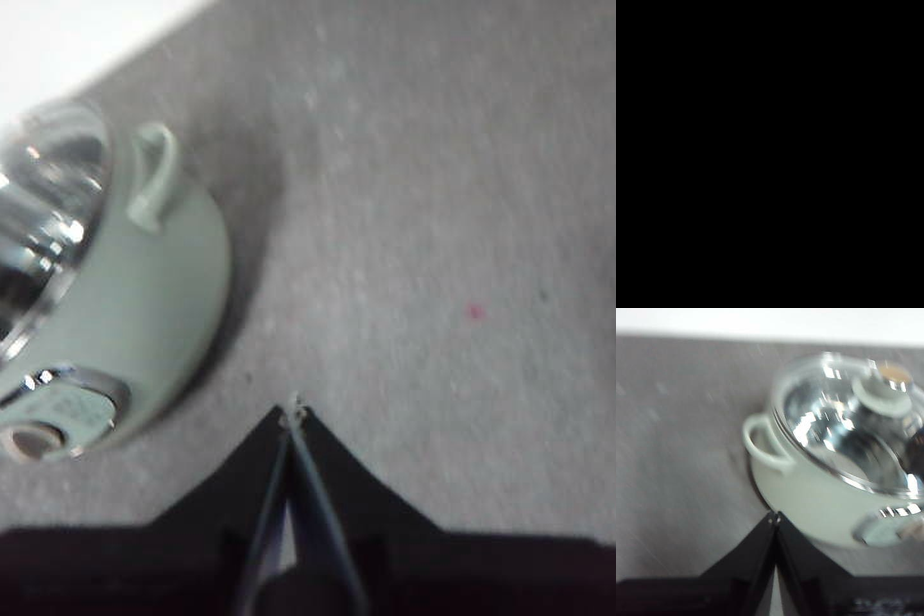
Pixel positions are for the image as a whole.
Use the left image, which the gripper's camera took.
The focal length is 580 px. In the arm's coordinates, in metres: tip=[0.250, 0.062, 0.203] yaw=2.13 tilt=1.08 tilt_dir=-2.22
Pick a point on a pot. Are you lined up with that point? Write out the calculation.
Pot: at (120, 320)
Spot straight below the gripper: (518, 560)
Gap right in the picture ≈ -0.185 m
Gap up in the picture ≈ 0.136 m
Picture right, in the arm's axes = (cos(yaw), sin(yaw)) = (cos(2.13), sin(2.13)) = (-0.531, 0.848)
Picture up, in the arm's axes = (-sin(yaw), cos(yaw)) = (-0.848, -0.531)
Move = gap right × picture right + gap up × picture up = -0.185 × (-0.531, 0.848) + 0.136 × (-0.848, -0.531) = (-0.017, -0.229) m
Goal = tip + move = (0.250, 0.062) + (-0.017, -0.229) = (0.233, -0.167) m
Distance to move = √((-0.017)² + (-0.229)²) = 0.230 m
Lined up (within 0.02 m)? 0.230 ≥ 0.02, so no
